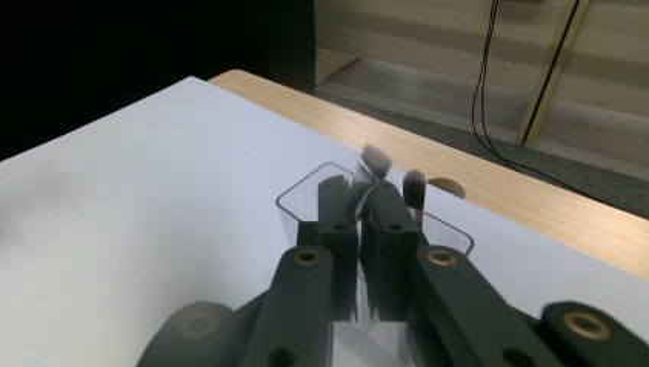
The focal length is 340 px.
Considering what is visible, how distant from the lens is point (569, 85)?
1172 mm

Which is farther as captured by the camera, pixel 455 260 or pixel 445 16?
pixel 445 16

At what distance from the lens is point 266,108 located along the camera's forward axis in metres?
0.592

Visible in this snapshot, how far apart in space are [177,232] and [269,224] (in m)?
0.104

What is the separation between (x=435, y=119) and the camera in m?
1.588

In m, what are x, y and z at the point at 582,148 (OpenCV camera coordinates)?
(1.023, -0.140, 1.316)

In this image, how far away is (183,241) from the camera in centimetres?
35.9

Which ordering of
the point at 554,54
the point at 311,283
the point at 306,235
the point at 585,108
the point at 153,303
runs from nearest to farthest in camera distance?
the point at 311,283 → the point at 306,235 → the point at 153,303 → the point at 554,54 → the point at 585,108

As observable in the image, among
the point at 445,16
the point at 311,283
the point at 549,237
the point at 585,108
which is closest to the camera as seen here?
the point at 311,283

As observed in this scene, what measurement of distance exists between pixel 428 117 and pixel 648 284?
1405mm

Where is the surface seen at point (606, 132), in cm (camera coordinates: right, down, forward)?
(115.1, -20.7, 135.3)

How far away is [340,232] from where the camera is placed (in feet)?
0.264

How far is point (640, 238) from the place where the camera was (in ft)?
1.091

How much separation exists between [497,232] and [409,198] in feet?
0.534

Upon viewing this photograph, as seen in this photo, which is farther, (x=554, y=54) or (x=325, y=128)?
(x=554, y=54)

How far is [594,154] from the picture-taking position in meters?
1.293

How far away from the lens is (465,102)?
1577mm

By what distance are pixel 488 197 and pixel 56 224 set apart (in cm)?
51.4

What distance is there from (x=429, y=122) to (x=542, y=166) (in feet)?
1.668

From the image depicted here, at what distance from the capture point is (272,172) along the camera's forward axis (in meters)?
0.429

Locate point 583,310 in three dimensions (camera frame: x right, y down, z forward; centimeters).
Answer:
(4.5, 2.2, 5.8)

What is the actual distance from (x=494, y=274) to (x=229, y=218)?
0.274 metres

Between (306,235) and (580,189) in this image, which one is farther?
(580,189)
